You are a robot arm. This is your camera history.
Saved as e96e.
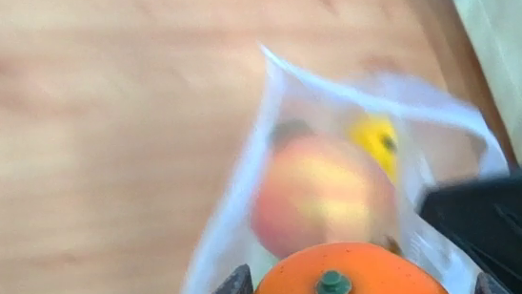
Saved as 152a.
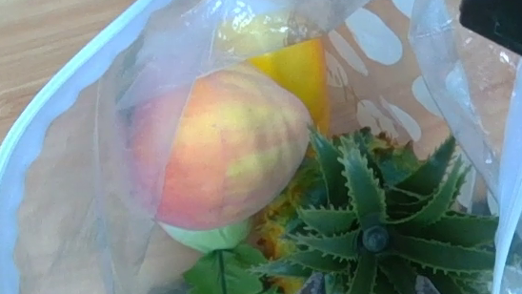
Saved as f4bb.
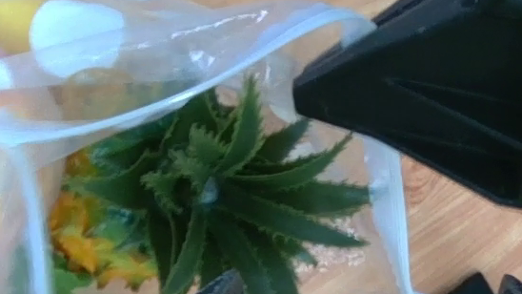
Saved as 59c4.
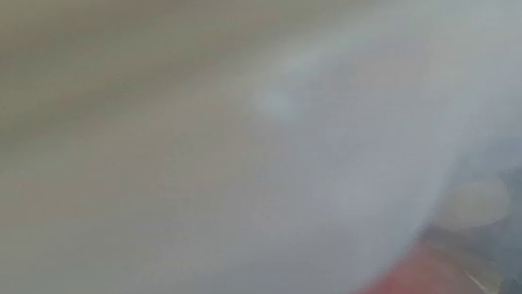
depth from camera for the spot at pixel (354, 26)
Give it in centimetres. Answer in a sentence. The camera's distance to the spot at pixel (354, 26) comes out to 16.9 cm.
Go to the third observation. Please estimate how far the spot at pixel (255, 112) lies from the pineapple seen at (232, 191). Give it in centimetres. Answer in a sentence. The direct distance between the spot at pixel (255, 112) and the pineapple seen at (232, 191) works out to 2.7 cm.
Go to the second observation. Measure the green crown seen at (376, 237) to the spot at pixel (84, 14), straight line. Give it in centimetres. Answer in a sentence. A straight line from the green crown seen at (376, 237) to the spot at pixel (84, 14) would be 23.2 cm long.
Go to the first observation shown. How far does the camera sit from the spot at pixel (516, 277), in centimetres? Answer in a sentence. The spot at pixel (516, 277) appears at a camera distance of 21.7 cm.
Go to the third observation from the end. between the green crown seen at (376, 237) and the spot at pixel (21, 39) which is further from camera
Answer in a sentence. When the green crown seen at (376, 237) and the spot at pixel (21, 39) are compared by camera distance, the farther is the spot at pixel (21, 39).
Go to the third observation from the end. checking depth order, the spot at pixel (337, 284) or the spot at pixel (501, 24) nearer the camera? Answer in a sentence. Of the spot at pixel (337, 284) and the spot at pixel (501, 24), nearest the camera position is the spot at pixel (501, 24).
